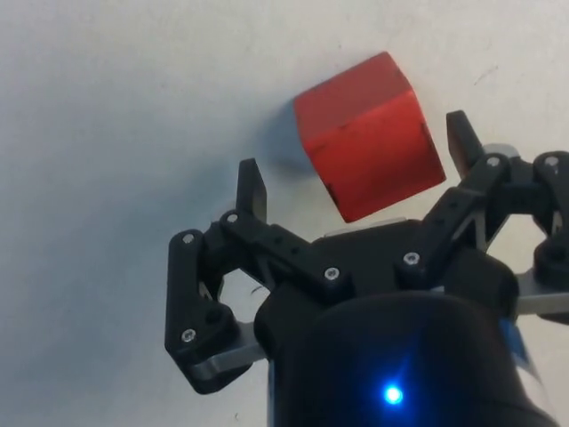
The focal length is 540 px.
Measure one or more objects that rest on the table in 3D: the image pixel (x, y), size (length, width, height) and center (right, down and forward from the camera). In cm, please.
red cube: [364, 131], [4.9, 4.8, 5.2], [3.8, -3.7, 25.2] cm

